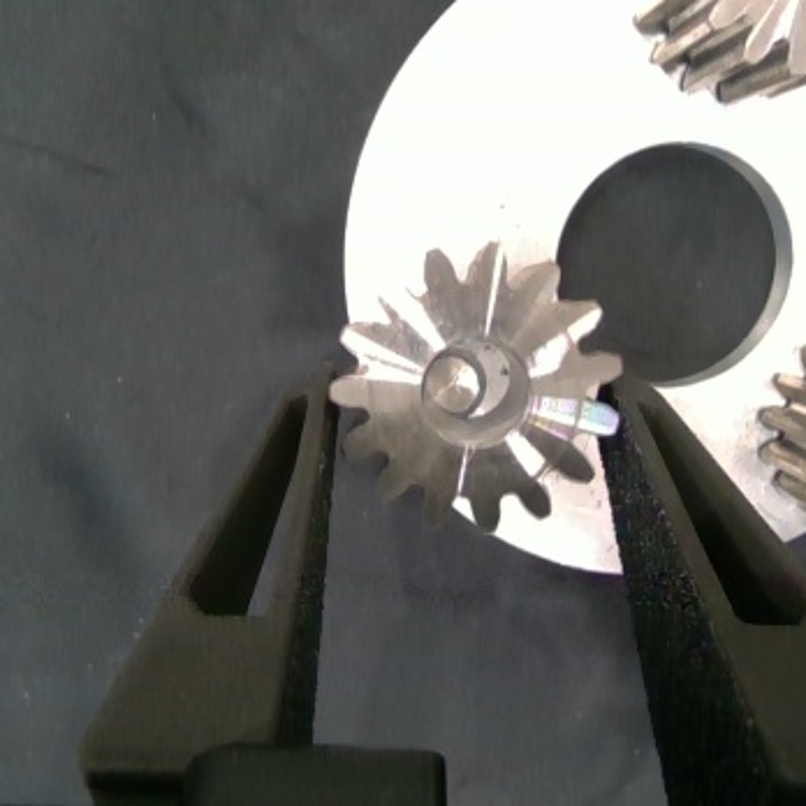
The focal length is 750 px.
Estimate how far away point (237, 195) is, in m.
0.161
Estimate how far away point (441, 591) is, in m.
0.183
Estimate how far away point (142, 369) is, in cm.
16.8
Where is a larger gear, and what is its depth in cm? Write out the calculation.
Location: (473, 383)
Opposite edges: (378, 483), (583, 301)
Apparent size = √((583 - 378)² + (483 - 301)²) = 274 px
Actual size ≈ 4.1 cm
Distance from the camera = focal length × actual size / apparent size = 750 × 4.1 / 274 = 11.2 cm
